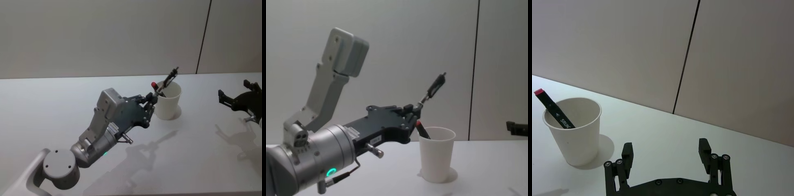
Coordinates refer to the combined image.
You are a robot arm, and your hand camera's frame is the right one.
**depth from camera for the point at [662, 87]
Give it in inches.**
18.0 in

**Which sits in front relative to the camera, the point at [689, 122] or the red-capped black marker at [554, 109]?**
the red-capped black marker at [554, 109]

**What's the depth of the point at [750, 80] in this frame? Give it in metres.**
0.383 m

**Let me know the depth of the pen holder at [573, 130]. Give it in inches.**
9.5 in

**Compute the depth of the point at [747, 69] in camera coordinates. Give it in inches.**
14.6 in

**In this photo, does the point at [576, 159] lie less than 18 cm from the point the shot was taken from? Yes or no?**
no

